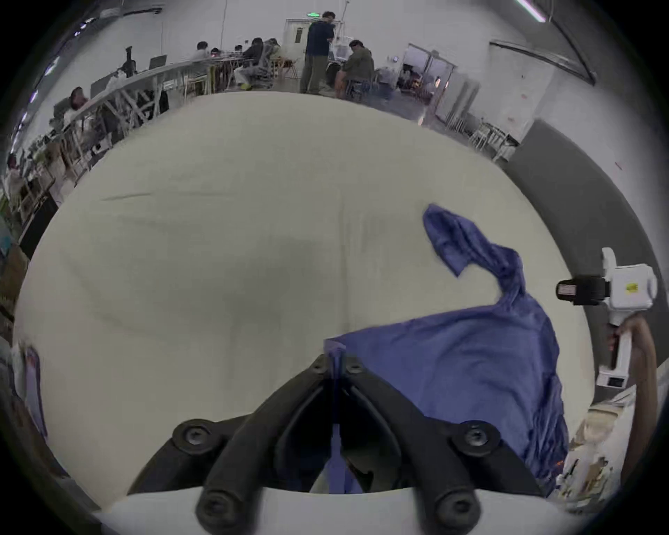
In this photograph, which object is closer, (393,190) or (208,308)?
(208,308)

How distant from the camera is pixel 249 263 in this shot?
0.21 m

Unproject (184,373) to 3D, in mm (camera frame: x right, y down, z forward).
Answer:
(-143, 100, 135)

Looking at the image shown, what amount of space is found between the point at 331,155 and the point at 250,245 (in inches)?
11.25

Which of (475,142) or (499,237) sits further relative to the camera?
(475,142)

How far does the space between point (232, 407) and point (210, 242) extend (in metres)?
0.19

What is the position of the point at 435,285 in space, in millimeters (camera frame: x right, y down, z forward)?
(141, 25, 255)

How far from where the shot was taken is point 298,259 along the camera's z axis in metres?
0.23

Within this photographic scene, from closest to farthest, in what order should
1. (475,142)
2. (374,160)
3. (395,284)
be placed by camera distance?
(395,284) → (374,160) → (475,142)

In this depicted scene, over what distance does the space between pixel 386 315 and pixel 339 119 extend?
654 mm

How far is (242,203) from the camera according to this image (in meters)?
0.26

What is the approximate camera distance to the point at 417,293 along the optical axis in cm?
24.2

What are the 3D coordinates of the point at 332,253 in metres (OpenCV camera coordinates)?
(-0.002, -0.018, 0.244)

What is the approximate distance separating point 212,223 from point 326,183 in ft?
0.64

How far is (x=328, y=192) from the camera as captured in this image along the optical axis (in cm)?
30.9

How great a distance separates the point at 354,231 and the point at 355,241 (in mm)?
18

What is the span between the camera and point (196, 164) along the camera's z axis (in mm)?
295

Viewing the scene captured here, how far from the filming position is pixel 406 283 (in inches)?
9.64

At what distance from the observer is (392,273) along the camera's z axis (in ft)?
0.81

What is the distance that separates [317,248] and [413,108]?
6.45 meters

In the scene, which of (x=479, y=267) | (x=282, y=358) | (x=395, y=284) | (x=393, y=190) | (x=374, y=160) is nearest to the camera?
(x=282, y=358)

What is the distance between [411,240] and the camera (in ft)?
0.95

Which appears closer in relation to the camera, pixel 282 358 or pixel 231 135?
pixel 282 358
